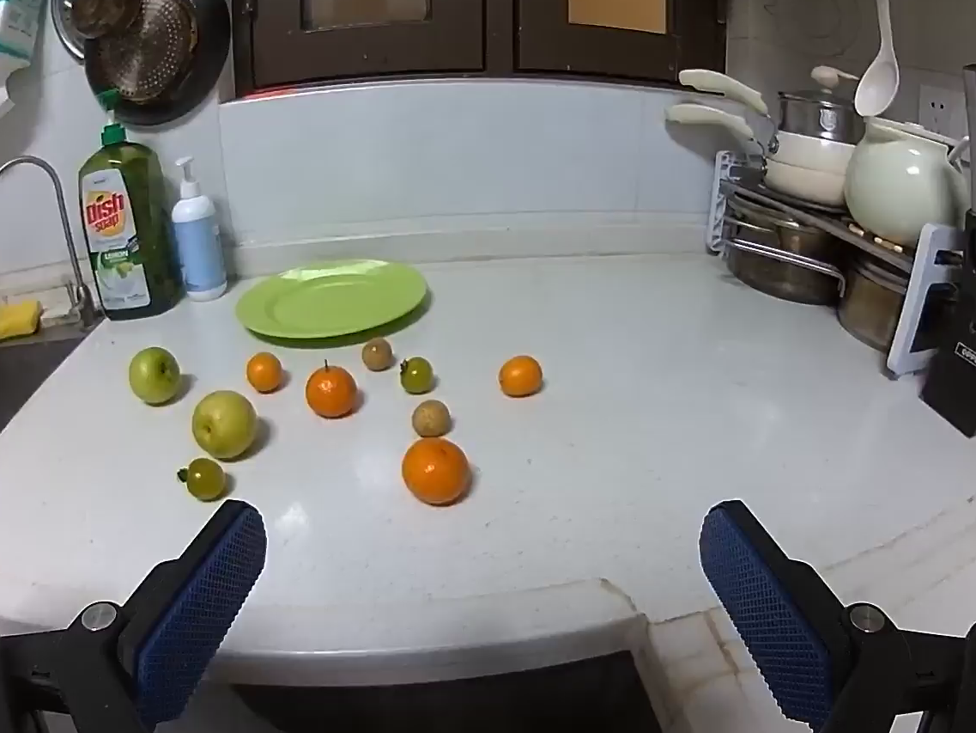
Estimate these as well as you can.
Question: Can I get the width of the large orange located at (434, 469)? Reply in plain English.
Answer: Somewhere near 4.1 cm.

